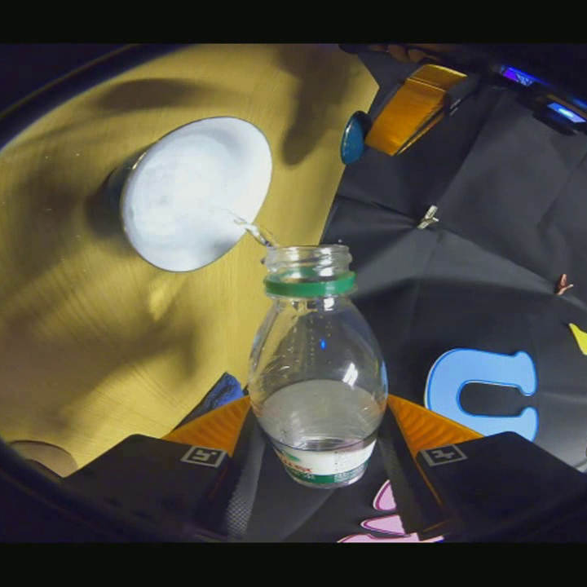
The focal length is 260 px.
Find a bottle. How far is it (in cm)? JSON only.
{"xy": [316, 381], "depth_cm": 8.9}
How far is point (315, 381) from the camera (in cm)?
8.9
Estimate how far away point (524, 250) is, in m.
0.50
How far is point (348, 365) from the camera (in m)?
0.09
